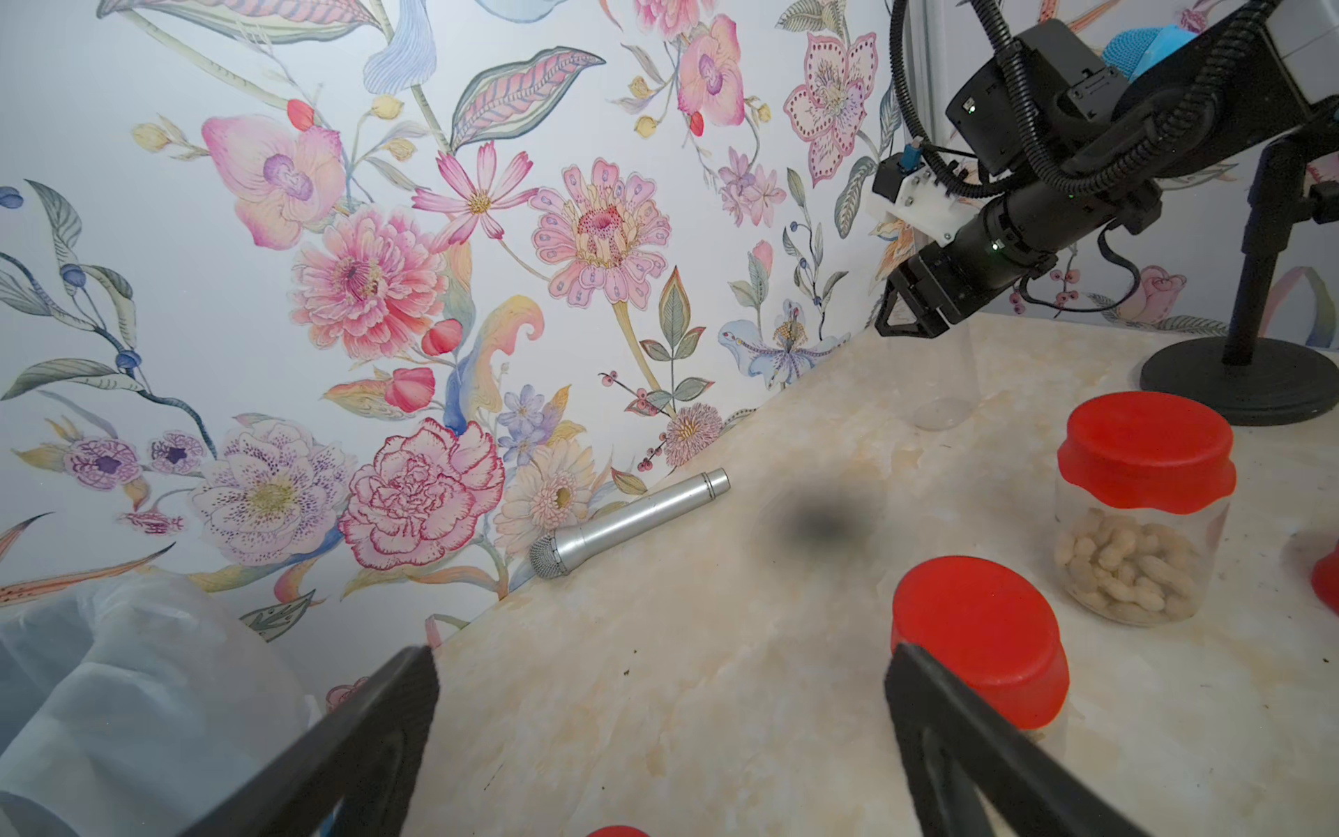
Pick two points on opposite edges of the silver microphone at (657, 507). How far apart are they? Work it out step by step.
Actual span: about 22.8 cm
Edges: (532, 566), (726, 475)
Span in pixels = sqrt((726 - 532)^2 + (566 - 475)^2) = 214 px
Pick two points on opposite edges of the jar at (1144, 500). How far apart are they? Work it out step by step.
Actual span: about 13.8 cm
Edges: (1140, 625), (1149, 392)
Span in pixels = sqrt((1149 - 1140)^2 + (625 - 392)^2) = 233 px
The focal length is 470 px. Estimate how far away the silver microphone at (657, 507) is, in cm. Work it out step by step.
Distance = focal length * actual span / span in pixels = 470 * 22.8 / 214 = 50.1 cm
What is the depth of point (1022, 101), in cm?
27.1
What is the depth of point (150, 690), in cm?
18.0
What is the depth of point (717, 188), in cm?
54.1
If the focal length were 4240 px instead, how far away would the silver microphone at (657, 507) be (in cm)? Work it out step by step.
Distance = focal length * actual span / span in pixels = 4240 * 22.8 / 214 = 451.7 cm
